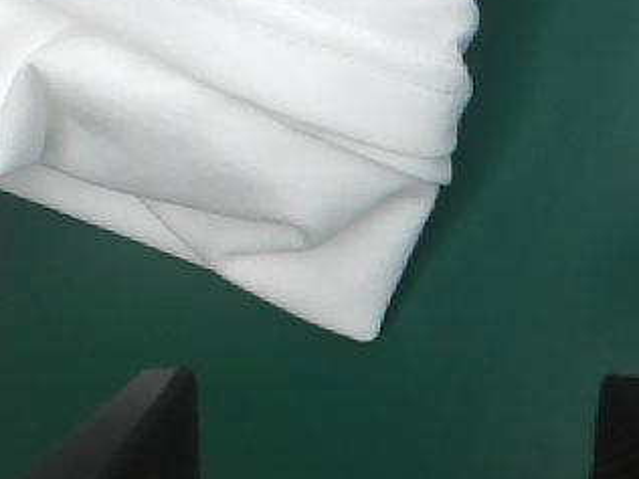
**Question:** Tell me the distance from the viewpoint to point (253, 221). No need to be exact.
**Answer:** Maybe 23 cm.

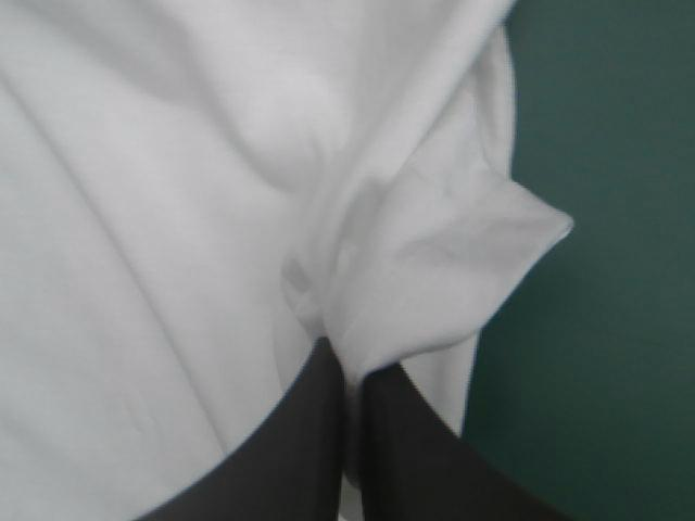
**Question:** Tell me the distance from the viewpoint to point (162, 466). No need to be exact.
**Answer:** Maybe 21 cm.

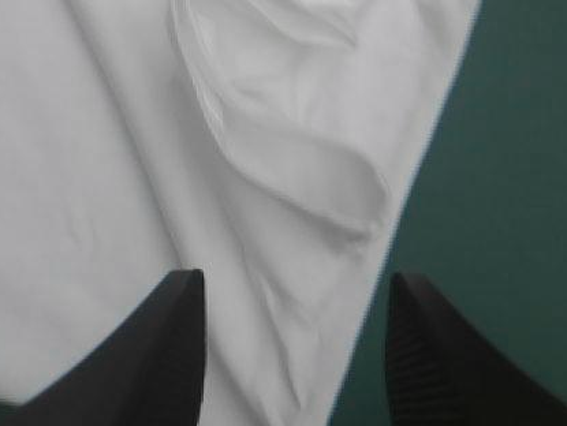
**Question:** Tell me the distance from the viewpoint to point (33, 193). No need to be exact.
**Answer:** Maybe 27 cm.

